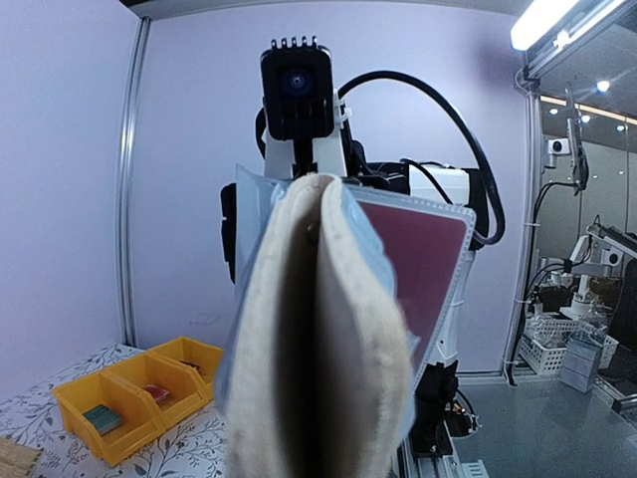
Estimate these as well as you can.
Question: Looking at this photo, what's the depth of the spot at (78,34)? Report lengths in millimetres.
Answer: 559 mm

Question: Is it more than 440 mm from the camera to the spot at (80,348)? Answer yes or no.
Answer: yes

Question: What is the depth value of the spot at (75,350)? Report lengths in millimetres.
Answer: 648 mm

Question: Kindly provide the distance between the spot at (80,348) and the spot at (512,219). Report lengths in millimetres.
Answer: 1086 mm

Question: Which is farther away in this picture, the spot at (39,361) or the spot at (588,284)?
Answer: the spot at (588,284)

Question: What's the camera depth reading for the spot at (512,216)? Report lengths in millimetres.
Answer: 699 mm

